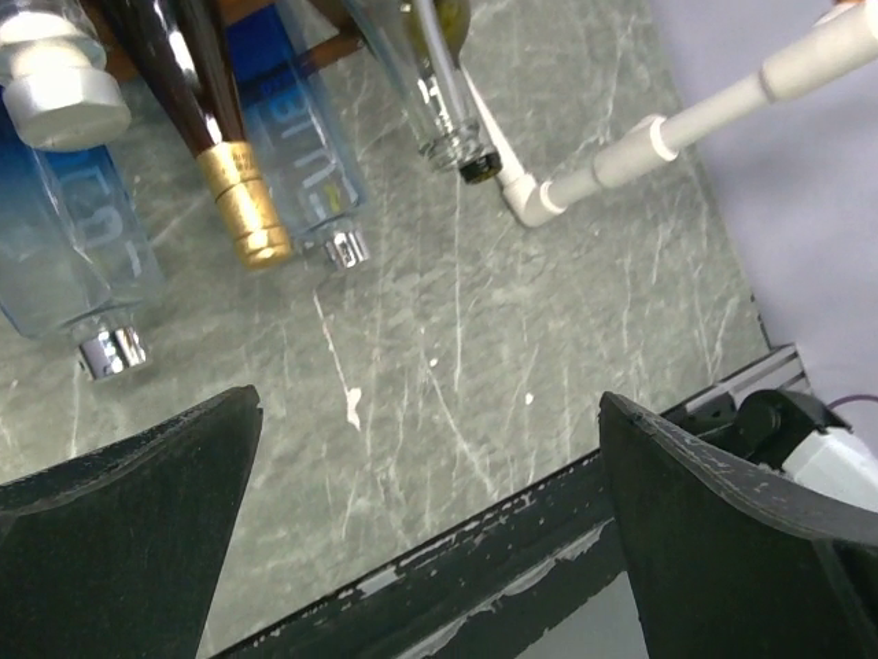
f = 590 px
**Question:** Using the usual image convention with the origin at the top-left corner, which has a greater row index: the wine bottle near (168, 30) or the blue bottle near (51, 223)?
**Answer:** the blue bottle

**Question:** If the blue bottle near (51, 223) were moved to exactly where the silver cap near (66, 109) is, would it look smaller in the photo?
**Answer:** no

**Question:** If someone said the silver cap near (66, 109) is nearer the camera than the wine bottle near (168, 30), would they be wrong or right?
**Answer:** right

